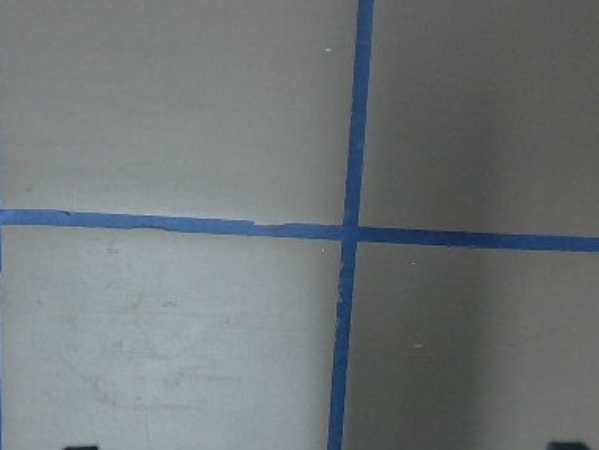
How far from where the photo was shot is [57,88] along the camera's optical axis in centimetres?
47.5

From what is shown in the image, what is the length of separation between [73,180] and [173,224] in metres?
0.07

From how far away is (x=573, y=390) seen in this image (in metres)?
0.49

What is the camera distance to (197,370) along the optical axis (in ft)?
1.62

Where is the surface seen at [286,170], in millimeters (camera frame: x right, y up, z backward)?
(-8, 35, -480)

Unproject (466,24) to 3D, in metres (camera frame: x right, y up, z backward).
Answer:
(0.103, 0.124, -0.470)

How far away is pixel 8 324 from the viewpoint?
49.1 centimetres

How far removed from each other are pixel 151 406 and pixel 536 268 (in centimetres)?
27.4

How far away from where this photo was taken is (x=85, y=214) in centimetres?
48.3

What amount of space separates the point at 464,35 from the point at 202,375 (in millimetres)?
278

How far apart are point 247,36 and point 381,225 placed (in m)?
0.15

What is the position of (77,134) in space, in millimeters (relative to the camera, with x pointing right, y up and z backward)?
(-144, 59, -478)

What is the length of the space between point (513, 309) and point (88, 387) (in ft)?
0.96

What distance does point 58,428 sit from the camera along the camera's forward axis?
1.635 ft

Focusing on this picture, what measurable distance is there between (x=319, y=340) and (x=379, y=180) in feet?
0.37

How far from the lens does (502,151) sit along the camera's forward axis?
0.48 meters

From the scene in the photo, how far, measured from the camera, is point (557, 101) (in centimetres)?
47.5

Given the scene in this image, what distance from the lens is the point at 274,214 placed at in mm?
483
